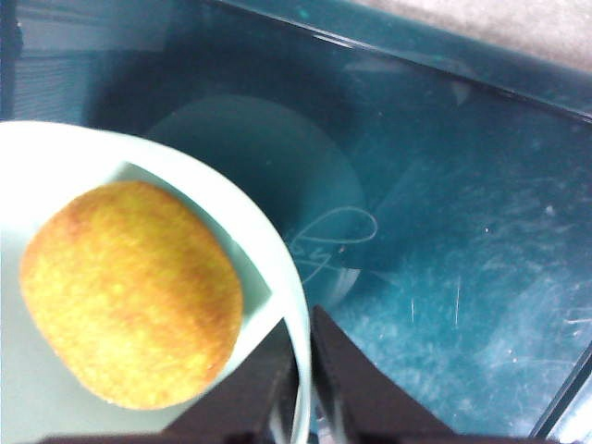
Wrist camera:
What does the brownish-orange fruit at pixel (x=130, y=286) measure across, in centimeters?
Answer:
about 5.8 cm
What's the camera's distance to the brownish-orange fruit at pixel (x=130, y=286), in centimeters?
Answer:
about 11.5 cm
